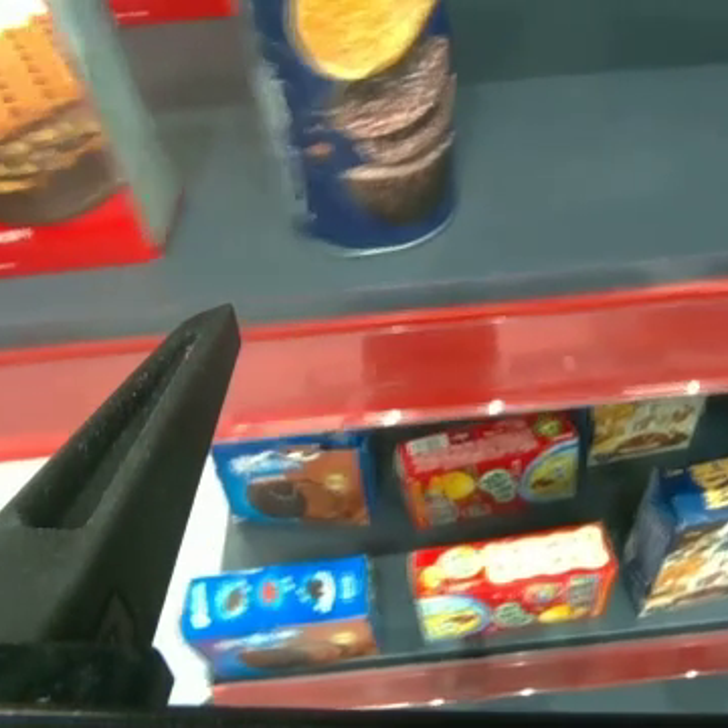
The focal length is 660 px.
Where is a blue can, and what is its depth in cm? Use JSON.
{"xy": [371, 102], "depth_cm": 18.9}
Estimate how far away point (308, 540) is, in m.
0.560
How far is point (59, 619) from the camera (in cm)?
6.9
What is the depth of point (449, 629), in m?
0.486
